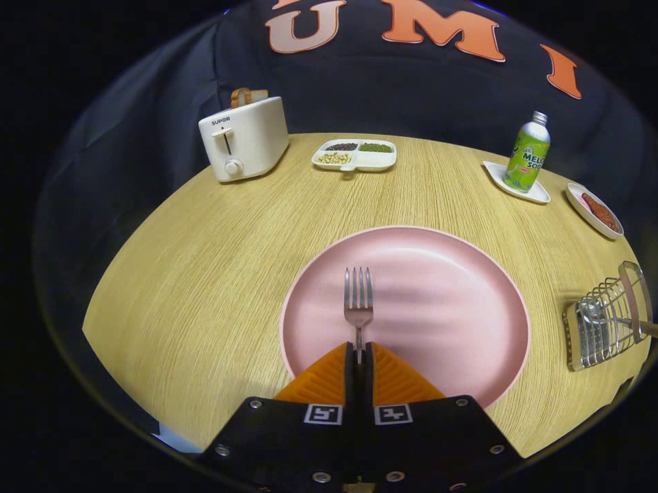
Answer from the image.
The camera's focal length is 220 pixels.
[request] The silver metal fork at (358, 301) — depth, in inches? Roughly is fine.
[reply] 7 in.
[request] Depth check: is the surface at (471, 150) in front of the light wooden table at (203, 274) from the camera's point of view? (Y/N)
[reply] N.
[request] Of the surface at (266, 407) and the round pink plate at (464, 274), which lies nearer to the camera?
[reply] The surface at (266, 407).
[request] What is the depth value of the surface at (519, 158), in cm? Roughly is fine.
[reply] 26 cm.
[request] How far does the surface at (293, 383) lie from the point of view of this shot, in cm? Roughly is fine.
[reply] 9 cm.
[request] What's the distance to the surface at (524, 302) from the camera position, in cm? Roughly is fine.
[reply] 13 cm.
